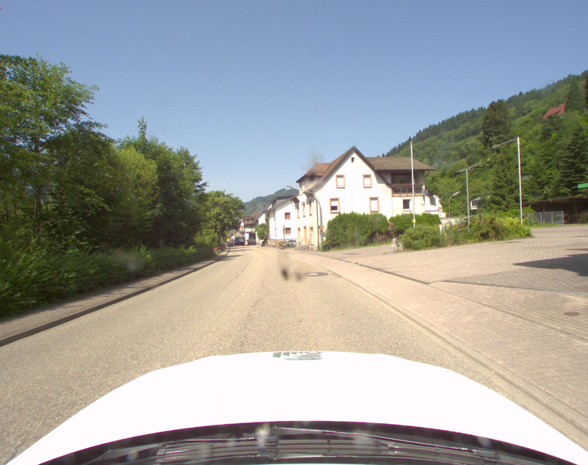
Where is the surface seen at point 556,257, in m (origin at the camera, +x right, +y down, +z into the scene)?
(8.45, 0.80, 9.79)

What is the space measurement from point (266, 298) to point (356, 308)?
95.2 inches

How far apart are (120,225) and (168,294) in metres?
6.97

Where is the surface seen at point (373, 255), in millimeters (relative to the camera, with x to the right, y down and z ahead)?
(4982, 1429, 18912)

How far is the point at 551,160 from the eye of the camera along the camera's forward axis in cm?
6909

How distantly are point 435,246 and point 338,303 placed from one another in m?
14.2

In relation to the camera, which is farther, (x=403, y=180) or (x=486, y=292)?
(x=403, y=180)

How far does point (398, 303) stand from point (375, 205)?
31.5 m

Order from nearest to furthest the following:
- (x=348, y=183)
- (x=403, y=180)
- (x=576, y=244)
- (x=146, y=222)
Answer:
(x=576, y=244), (x=146, y=222), (x=348, y=183), (x=403, y=180)

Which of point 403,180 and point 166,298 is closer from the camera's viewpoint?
point 166,298

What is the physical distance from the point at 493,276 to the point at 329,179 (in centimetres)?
2844

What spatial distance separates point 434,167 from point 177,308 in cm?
3782

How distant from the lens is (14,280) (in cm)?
694

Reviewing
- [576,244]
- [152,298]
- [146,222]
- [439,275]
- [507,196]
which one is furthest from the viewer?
[507,196]

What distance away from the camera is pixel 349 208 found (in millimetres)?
36054

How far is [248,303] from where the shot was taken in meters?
7.24

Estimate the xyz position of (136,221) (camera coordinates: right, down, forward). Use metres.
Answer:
(-8.86, -0.61, 17.06)

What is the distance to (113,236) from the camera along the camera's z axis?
15.1 m

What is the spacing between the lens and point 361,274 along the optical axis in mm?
11533

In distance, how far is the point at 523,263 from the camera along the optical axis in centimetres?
953

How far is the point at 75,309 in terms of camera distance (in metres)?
7.35

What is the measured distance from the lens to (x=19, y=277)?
708 cm

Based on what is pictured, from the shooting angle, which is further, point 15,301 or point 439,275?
point 439,275
